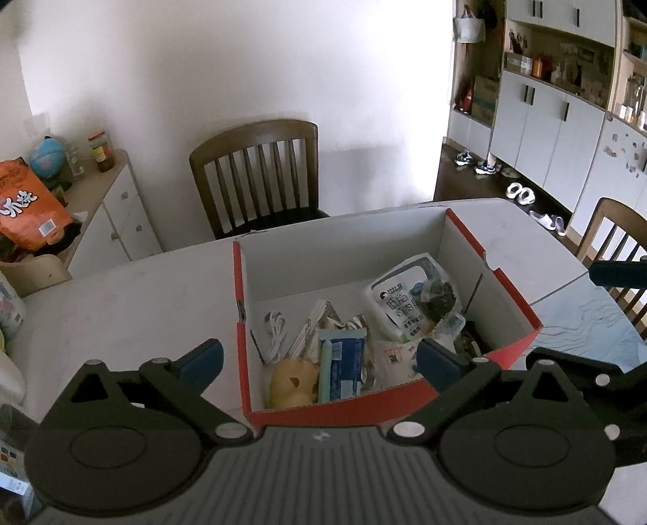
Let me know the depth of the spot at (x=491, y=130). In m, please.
2.102 m

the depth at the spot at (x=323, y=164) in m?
1.141 m

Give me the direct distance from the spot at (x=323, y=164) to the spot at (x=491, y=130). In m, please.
1.918 m

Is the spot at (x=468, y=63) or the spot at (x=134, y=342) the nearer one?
The spot at (x=134, y=342)

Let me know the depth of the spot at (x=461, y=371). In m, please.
0.094 m

